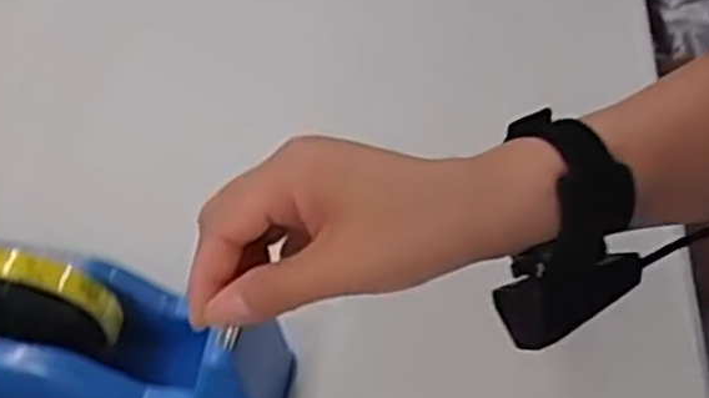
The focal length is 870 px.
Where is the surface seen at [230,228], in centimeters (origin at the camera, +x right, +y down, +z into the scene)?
(-4.7, 1.2, 35.0)

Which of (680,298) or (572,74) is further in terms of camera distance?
(572,74)

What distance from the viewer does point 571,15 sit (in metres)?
0.805

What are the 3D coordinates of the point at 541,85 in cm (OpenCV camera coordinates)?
(18.4, -11.2, 84.1)

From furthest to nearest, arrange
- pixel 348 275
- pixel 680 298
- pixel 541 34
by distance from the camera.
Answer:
pixel 541 34 → pixel 680 298 → pixel 348 275

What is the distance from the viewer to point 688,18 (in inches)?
52.91

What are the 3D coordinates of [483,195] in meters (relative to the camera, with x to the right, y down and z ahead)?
(0.052, -0.001, 0.341)

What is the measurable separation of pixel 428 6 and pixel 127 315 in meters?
0.470

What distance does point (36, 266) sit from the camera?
1.369 ft

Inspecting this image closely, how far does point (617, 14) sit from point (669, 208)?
0.449 metres

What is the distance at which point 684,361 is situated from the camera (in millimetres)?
458

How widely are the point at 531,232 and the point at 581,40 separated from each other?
510 millimetres

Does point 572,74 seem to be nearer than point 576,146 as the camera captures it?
No

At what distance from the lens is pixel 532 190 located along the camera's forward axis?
34.7cm

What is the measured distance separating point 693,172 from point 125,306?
28.5cm

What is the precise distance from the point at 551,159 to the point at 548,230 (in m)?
0.030

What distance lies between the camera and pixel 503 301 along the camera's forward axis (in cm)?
38.8

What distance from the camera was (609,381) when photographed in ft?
1.532

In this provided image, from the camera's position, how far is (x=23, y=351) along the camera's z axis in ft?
1.370

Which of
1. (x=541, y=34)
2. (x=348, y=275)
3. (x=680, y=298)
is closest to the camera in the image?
(x=348, y=275)

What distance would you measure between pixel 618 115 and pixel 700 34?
1.011 metres

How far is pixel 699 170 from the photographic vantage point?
381mm
